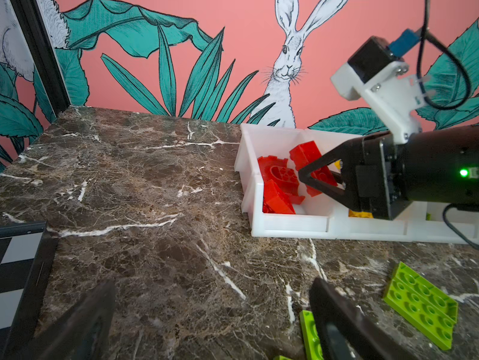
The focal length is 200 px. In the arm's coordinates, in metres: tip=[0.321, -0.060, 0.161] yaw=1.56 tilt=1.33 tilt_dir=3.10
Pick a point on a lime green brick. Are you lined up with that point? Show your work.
Lime green brick: pixel (412, 296)
Where the gripper would land if lowered vertically: below the picture
Error right in the picture ≈ 0.271 m
Error up in the picture ≈ 0.056 m
Picture right, in the arm's axes = (cos(yaw), sin(yaw)) = (cos(1.56), sin(1.56)) = (0.011, 1.000)
Picture up, in the arm's axes = (-sin(yaw), cos(yaw)) = (-1.000, 0.011)
Move = error right * picture right + error up * picture up = 0.271 * (0.011, 1.000) + 0.056 * (-1.000, 0.011) = (-0.053, 0.272) m
Goal = tip + move = (0.321, -0.060) + (-0.053, 0.272) = (0.268, 0.212) m
Length of the move = sqrt((-0.053)^2 + 0.272^2) = 0.277 m
Lined up (within 0.02 m)? 0.277 >= 0.02, so no
